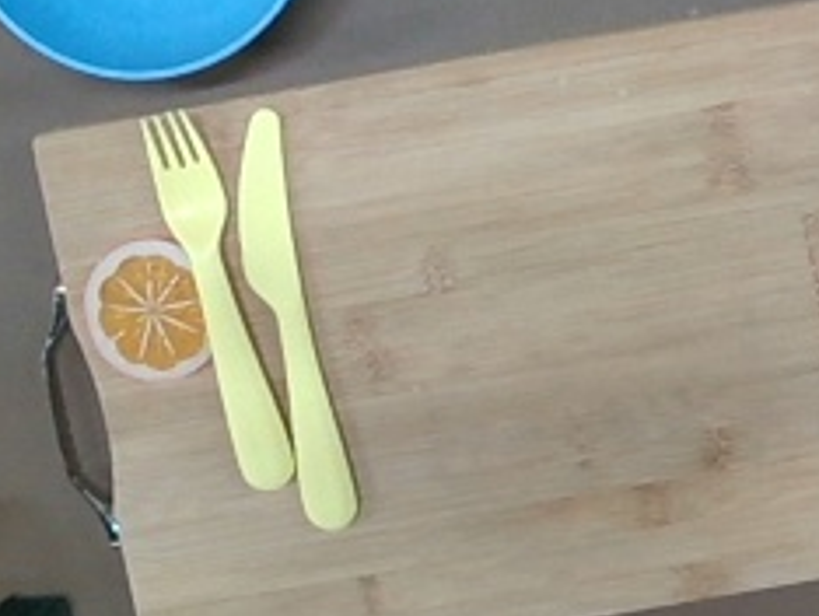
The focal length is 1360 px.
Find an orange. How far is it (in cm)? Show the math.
Location: (145, 309)
Opposite edges: (126, 247), (159, 379)
Apparent span = sqrt((159 - 126)^2 + (379 - 247)^2) = 136 px
Actual span: about 5.5 cm
Distance = focal length * actual span / apparent span = 1360 * 5.5 / 136 = 55.0 cm
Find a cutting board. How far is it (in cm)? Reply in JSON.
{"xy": [596, 257], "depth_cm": 54.7}
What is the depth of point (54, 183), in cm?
54.3
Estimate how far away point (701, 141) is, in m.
0.543
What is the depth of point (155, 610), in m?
0.562
